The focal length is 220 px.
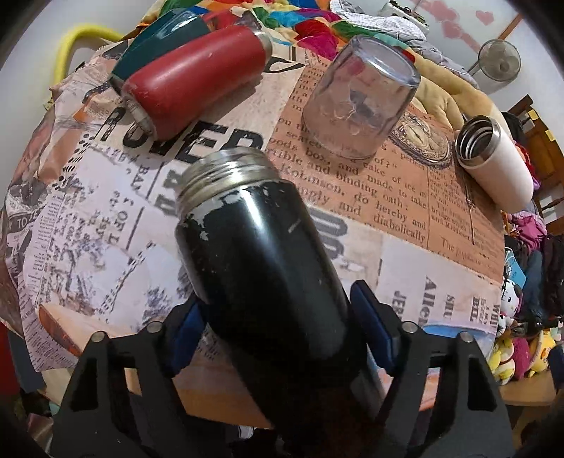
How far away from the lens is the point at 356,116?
12.6 centimetres

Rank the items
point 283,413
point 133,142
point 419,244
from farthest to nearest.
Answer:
point 419,244
point 133,142
point 283,413

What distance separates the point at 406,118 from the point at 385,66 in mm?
136

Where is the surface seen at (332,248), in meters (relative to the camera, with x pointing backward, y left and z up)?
(-0.142, -0.033, -0.014)

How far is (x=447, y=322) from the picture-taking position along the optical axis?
145 millimetres

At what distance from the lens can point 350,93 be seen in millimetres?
115

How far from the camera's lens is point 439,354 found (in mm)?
56

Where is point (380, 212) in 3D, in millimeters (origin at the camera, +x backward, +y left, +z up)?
(-156, -76, 11)

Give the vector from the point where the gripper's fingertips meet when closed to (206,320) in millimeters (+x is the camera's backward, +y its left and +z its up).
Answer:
(37, 36, -10)

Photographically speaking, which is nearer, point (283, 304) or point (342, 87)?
point (283, 304)

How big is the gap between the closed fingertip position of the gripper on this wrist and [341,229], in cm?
5.5

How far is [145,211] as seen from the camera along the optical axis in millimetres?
125

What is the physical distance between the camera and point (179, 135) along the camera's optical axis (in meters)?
0.144

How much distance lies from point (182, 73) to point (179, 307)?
0.459 ft

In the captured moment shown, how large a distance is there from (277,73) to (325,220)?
0.521 feet

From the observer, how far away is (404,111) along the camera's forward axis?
12.0cm

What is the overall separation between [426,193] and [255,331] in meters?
0.191

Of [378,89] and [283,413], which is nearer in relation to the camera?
[283,413]

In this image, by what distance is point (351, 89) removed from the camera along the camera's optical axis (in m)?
0.112

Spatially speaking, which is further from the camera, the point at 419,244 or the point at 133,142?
the point at 419,244

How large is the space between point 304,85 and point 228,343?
0.218 m

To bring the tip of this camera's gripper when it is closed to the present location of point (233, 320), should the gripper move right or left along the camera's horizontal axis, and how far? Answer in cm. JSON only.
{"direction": "left", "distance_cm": 2.0}

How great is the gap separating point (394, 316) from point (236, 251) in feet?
0.238

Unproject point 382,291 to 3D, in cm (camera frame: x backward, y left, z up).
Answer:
(-14.0, -7.3, -4.7)

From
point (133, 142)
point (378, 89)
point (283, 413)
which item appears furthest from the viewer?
point (133, 142)

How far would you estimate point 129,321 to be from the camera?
0.104 meters

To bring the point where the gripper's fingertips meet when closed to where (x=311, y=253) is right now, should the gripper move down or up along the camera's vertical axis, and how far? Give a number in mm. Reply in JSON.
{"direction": "up", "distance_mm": 24}
